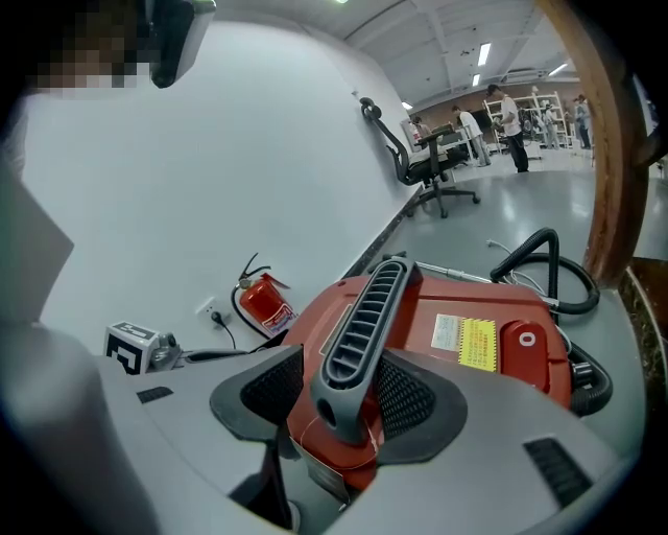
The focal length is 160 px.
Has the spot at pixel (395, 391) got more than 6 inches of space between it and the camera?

No

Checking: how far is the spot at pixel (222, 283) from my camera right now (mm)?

Roughly 496 millimetres

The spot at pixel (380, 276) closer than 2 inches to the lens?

No

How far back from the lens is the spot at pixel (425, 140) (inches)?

Roughly 33.2 inches

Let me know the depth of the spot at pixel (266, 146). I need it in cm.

Roughly 57.6 centimetres

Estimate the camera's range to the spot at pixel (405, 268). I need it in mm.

Roughly 128 millimetres

